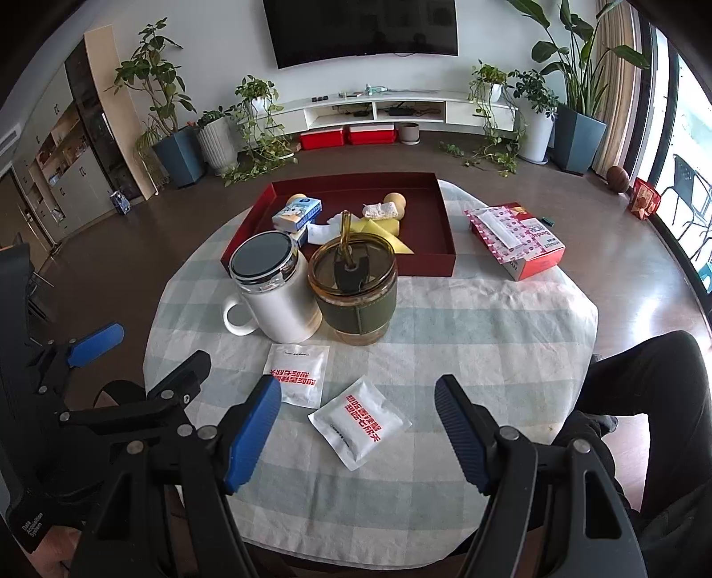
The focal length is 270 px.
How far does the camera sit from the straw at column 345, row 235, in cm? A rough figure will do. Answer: Roughly 23 cm.
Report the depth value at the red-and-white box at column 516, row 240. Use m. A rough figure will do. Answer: 0.34 m, roughly.
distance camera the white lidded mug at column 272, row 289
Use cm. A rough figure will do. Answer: Depth: 26 cm.
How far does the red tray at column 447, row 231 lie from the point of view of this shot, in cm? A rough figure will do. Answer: 39 cm, roughly.
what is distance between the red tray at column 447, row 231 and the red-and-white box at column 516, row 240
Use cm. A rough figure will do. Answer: Somewhere around 11 cm.
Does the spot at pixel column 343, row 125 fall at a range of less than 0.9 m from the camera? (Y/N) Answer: N
